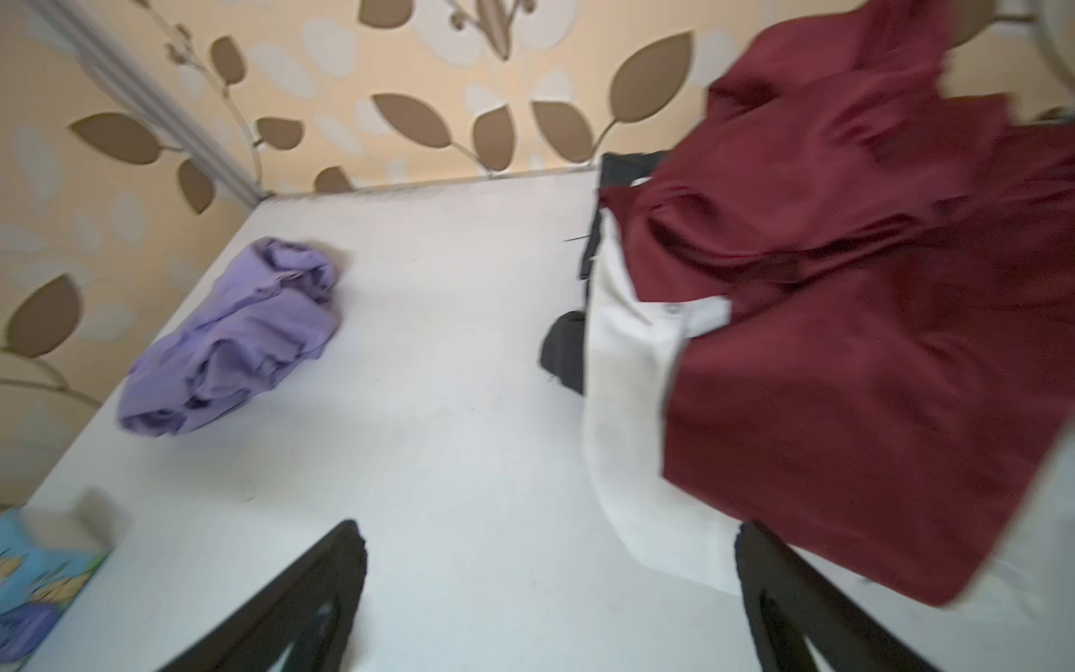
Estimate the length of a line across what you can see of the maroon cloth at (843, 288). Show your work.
Actual size ≈ 25.0 cm
Edge pixels: (719, 508), (951, 99)
Size in the image = √((951 - 719)² + (508 - 99)²) = 470 px
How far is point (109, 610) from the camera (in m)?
0.357
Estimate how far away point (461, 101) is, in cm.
50.4
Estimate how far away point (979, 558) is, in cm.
15.6
